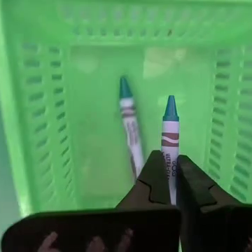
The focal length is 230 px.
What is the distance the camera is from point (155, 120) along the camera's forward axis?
0.145 metres

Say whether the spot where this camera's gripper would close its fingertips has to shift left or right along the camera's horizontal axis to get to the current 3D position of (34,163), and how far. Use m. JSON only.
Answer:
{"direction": "left", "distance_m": 0.059}

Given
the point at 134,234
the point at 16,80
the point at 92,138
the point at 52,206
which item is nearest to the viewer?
the point at 134,234

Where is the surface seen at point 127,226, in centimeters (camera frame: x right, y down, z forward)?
(0.0, 1.6, 3.6)

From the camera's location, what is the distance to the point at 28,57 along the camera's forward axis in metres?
0.094

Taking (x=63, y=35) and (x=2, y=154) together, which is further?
(x=2, y=154)

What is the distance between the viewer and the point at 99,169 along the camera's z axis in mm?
151

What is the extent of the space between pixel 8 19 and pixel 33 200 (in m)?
0.068

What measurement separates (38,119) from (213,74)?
4.01 inches

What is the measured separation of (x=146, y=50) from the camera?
135mm

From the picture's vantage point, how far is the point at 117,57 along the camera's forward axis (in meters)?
0.136

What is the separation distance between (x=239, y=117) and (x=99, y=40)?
8.5 centimetres

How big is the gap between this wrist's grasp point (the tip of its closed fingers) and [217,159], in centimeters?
4.6

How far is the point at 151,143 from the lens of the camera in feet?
0.486

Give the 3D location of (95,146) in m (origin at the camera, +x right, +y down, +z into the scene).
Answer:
(-0.019, 0.013, 0.147)

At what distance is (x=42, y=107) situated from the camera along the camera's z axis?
0.105 metres

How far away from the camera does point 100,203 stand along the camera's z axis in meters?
0.156

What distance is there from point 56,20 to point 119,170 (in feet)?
0.311

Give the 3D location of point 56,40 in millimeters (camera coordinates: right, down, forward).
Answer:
(-35, -43, 118)

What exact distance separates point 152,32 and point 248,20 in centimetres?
4.4

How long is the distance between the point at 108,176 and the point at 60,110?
5.5 centimetres

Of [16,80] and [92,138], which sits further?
[92,138]

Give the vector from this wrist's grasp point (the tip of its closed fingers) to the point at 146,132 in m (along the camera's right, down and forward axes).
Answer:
(-0.008, -0.015, 0.039)

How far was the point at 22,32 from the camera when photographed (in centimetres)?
8.9

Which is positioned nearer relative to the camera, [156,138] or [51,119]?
[51,119]

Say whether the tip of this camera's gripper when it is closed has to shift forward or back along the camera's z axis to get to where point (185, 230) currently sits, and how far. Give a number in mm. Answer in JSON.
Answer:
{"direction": "back", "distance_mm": 30}

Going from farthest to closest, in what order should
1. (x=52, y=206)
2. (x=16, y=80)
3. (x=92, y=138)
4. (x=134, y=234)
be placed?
(x=92, y=138)
(x=52, y=206)
(x=16, y=80)
(x=134, y=234)
